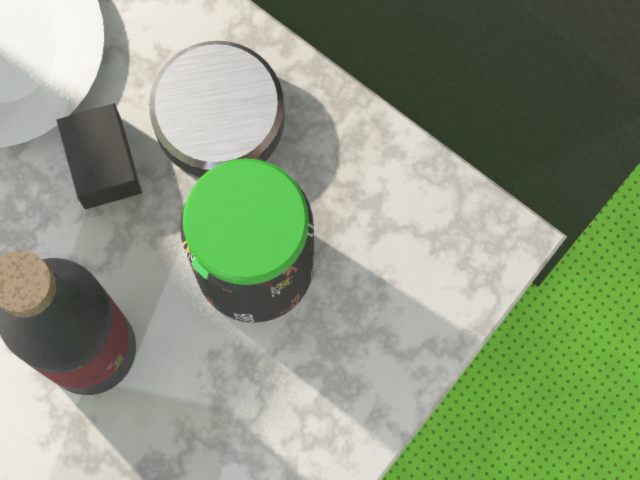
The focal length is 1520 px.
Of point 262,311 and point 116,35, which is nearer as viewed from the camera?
point 262,311

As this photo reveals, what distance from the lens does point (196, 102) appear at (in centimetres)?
95.3

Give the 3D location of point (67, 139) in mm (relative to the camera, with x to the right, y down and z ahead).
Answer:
(-158, -63, 949)

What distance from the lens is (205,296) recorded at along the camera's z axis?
37.30 inches

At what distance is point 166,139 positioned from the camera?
37.34 inches

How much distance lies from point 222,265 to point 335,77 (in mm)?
213

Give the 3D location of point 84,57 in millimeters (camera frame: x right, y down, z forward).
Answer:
(-152, -118, 982)

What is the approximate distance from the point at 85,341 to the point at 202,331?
158 millimetres

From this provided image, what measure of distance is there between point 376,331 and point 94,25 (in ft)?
0.883

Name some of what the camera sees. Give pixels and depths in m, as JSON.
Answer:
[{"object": "block", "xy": [99, 156], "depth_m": 0.947}, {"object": "can", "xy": [216, 106], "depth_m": 0.953}]

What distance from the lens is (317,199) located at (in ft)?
3.203

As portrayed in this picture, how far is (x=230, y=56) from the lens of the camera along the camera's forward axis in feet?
3.148

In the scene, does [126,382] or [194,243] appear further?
[126,382]

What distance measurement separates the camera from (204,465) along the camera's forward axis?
941 mm

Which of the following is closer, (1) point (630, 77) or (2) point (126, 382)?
(2) point (126, 382)

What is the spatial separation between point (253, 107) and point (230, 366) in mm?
163

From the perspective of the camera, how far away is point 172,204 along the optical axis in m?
0.975

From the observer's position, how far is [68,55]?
0.986 meters
